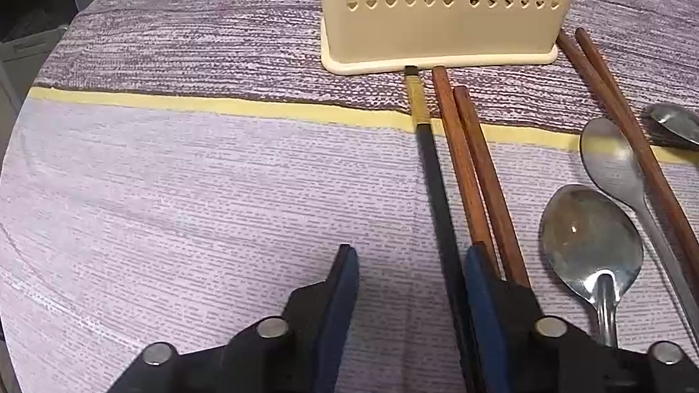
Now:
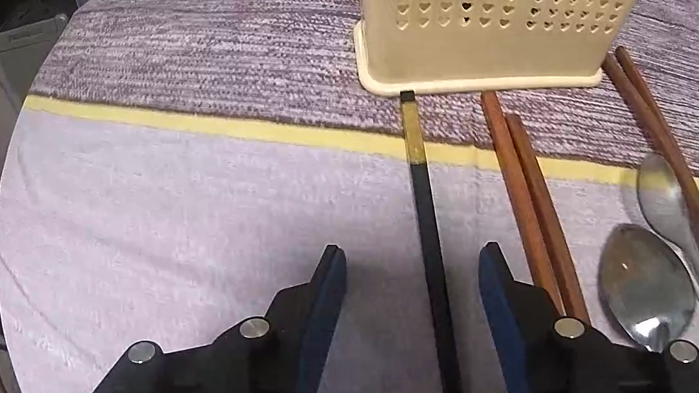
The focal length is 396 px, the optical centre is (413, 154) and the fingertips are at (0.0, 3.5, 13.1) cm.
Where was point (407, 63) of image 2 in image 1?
[361, 43]
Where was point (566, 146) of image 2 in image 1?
[514, 114]
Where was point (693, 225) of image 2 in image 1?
[648, 189]
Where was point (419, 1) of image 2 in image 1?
out of view
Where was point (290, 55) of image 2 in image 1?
[262, 44]
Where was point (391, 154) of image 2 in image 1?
[344, 122]
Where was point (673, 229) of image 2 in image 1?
[625, 192]
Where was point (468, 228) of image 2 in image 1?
[409, 185]
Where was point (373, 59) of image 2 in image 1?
[331, 41]
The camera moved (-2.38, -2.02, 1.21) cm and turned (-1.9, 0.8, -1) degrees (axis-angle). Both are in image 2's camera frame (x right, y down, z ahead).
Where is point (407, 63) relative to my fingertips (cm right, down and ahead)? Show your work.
Match in image 1: (361, 43)
Lens distortion: small
Without the rotation = (361, 43) rotated by (1.9, -0.8, 1) degrees = (357, 28)
Disparity in x = 357 − 407 = -50 px
Pixels from centre = 357 − 413 = -56 px
Depth = (focal length × move right − pixels from centre × move ahead) ÷ disparity = (396 × (-2.38) − (-56) × 1.21) ÷ (-50) = (-942.48 − (-67.76)) ÷ (-50) = -874.72 ÷ (-50) = 17.5 cm
Right of the camera = (x − centre x) × depth ÷ focal length = (407 − 413) × 17.5 ÷ 396 = -0.3 cm
Down from the camera = (y − centre y) × depth ÷ focal length = (63 − 154) × 17.5 ÷ 396 = -4.0 cm
From the fingertips = (right, down, depth) − fingertips = (-0.3, -4.0, 17.5) − (0.0, 3.5, 13.1) = (-0.3, -7.5, 4.4) cm
Would the fingertips close on that exact spot? no
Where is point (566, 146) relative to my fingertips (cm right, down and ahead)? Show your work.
Match in image 1: (514, 114)
Lens distortion: too large to triangulate
Depth by eye ≈ 17.0 cm
Right of the camera ≈ 7.0 cm
Down from the camera ≈ -0.4 cm
From the fingertips = (right, down, depth) − fingertips = (7.0, -0.4, 17.0) − (0.0, 3.5, 13.1) = (7.0, -3.9, 3.9) cm
Would the fingertips close on that exact spot? no
